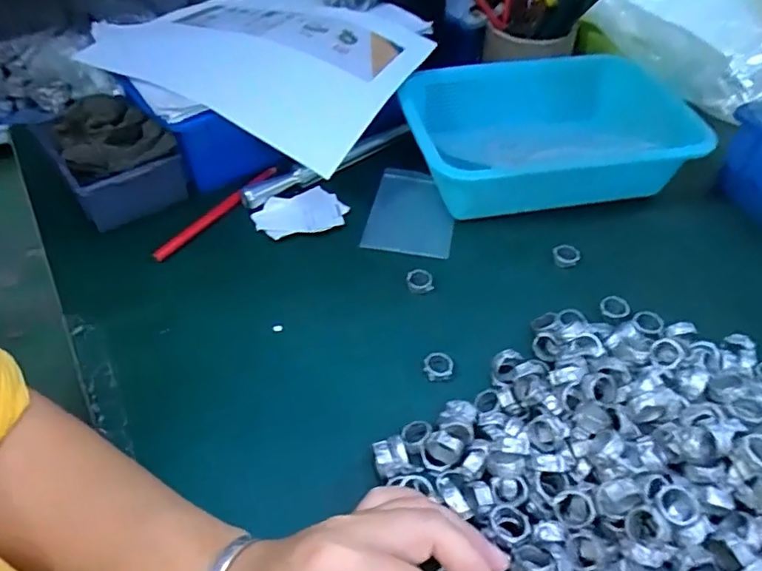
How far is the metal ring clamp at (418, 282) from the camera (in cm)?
47.6
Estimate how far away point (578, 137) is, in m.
0.530
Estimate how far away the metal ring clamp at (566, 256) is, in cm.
49.6
